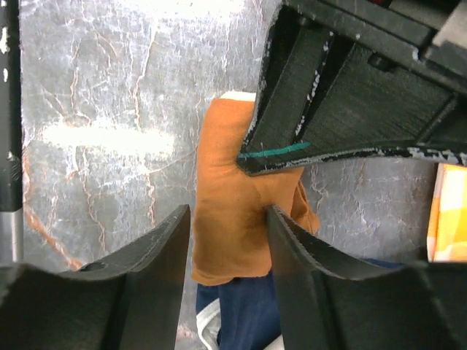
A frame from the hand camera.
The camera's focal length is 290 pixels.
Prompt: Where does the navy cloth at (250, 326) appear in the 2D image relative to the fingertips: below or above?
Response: Below

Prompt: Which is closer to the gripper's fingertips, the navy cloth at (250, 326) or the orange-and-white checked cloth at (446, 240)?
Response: The navy cloth

